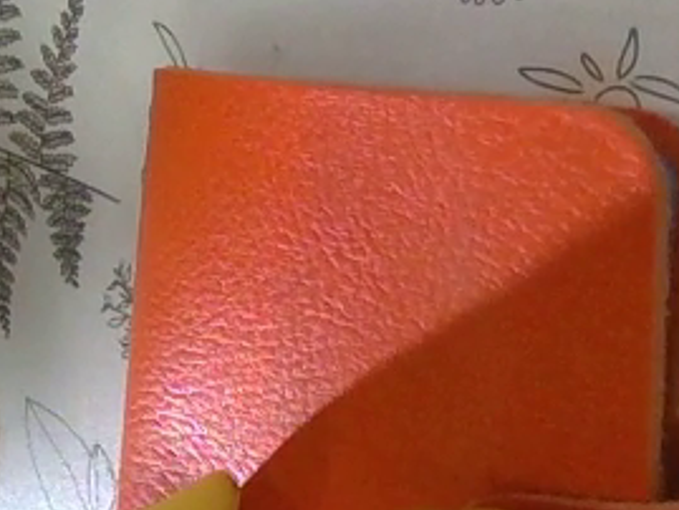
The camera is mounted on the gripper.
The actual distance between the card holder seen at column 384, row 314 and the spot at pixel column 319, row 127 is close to 2 cm.
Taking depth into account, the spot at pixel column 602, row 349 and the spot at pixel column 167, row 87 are 6 cm apart.
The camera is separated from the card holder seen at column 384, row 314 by 10 cm.
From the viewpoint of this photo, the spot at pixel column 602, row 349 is 9 cm away.
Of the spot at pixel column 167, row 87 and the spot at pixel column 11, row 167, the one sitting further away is the spot at pixel column 11, row 167.
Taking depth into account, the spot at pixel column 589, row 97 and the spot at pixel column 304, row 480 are 5 cm apart.
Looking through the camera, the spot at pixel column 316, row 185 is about 10 cm away.
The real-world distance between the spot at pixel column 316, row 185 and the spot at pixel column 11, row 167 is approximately 8 cm.
